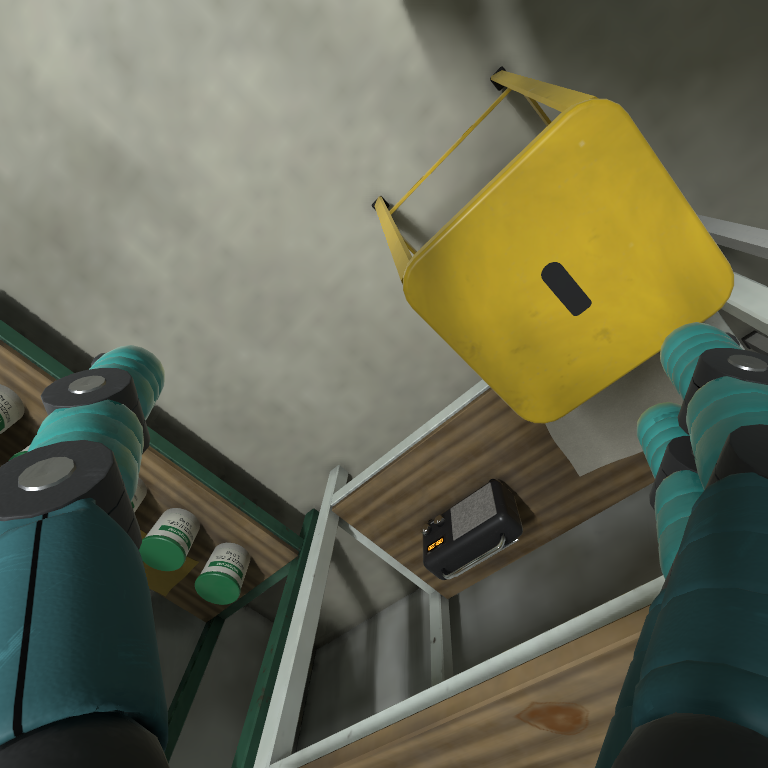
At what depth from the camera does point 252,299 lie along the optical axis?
4.013 feet

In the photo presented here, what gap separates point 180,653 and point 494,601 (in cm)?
102.8

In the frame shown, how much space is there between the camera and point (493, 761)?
1.901ft

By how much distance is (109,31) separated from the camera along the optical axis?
38.09 inches

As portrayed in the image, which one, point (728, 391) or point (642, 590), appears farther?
point (642, 590)

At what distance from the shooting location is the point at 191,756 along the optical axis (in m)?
1.374

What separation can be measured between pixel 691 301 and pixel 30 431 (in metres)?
1.460

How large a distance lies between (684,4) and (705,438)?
3.951ft

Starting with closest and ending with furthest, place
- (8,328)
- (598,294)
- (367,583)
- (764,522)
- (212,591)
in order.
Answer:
1. (764,522)
2. (598,294)
3. (8,328)
4. (212,591)
5. (367,583)

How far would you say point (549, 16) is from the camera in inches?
35.85

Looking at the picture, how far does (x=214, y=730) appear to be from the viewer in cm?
146.1

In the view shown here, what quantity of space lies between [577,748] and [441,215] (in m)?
0.991

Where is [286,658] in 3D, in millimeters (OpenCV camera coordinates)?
(-195, 548, 935)

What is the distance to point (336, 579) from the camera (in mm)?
1712

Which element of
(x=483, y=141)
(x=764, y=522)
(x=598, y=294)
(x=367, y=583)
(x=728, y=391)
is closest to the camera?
(x=764, y=522)

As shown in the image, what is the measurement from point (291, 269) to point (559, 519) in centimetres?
95.8

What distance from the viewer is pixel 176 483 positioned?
1275 mm

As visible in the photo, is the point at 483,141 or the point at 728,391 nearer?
the point at 728,391

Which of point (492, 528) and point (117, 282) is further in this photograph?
point (117, 282)

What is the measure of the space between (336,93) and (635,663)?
3.748ft

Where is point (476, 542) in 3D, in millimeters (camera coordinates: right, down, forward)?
(216, 371, 1096)

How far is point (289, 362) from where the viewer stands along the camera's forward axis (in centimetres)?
130.4

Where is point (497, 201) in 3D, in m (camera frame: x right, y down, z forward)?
(0.114, -0.183, 0.471)
